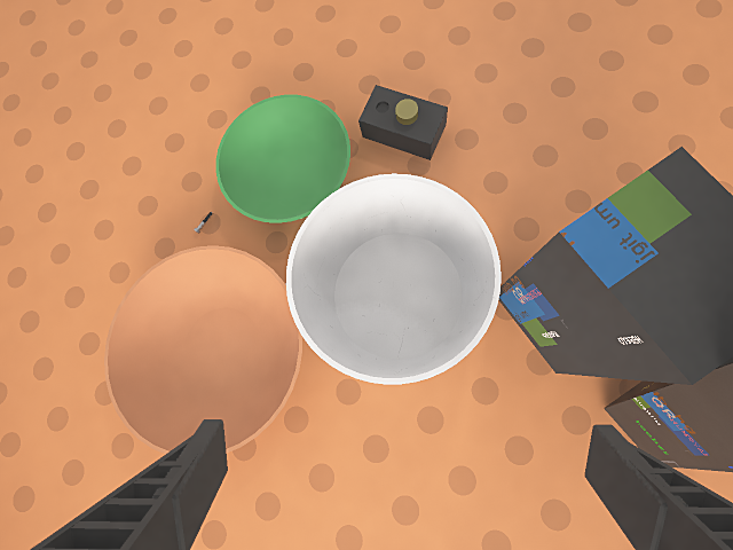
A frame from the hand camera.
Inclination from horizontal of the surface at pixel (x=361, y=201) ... 87°
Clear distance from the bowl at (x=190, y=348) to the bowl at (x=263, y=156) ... 0.032 m
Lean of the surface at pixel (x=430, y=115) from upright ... 90°
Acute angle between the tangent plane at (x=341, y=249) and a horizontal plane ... 74°
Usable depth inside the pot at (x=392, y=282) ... 0.086 m
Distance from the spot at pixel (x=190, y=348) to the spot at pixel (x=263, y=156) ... 0.194 m
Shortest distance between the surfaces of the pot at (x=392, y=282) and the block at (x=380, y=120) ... 0.063 m
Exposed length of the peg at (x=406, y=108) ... 0.009 m
